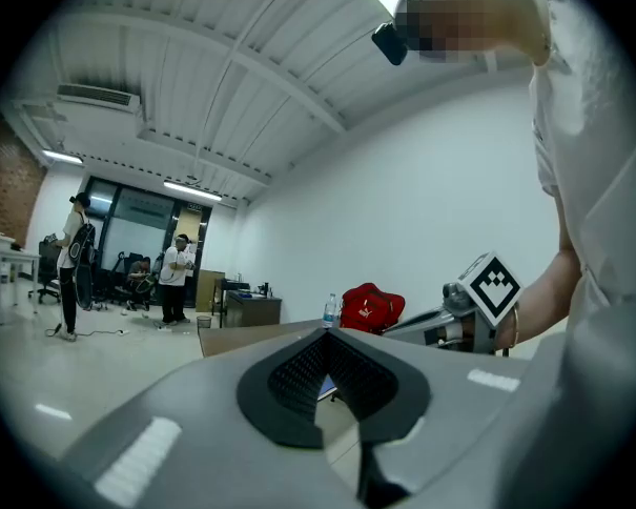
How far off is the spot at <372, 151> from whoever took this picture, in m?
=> Around 1.282 meters.
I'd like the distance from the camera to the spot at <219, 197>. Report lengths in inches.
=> Close to 111.6 inches.
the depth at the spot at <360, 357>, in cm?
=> Somewhere near 6.7 centimeters.
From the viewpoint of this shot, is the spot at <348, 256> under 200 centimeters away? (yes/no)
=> yes
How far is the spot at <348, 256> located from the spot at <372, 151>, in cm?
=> 100.4 centimeters
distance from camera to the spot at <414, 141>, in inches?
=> The spot at <414, 141> sits about 39.3 inches away.
